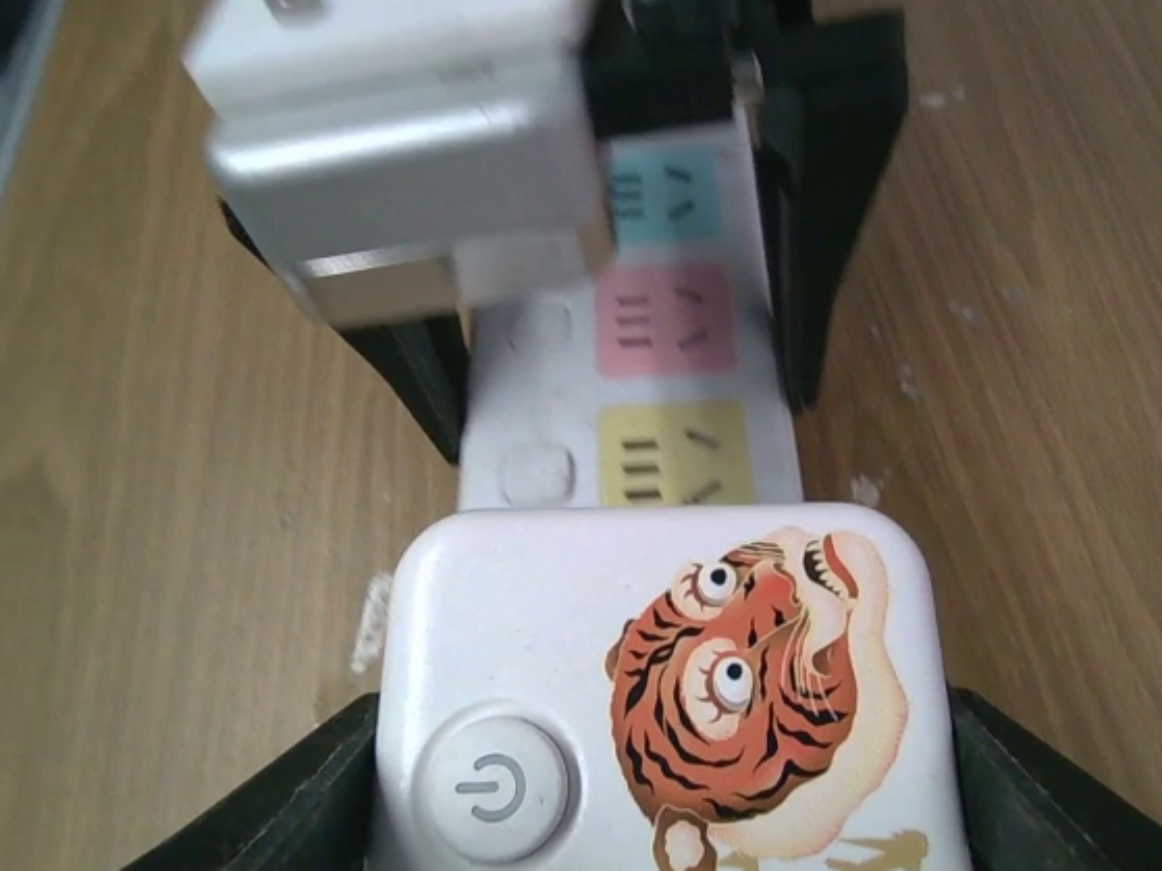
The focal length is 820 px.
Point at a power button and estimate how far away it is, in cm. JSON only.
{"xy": [491, 778], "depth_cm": 7.3}
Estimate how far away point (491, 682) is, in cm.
7.8
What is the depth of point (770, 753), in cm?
7.6
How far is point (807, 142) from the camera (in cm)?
14.1
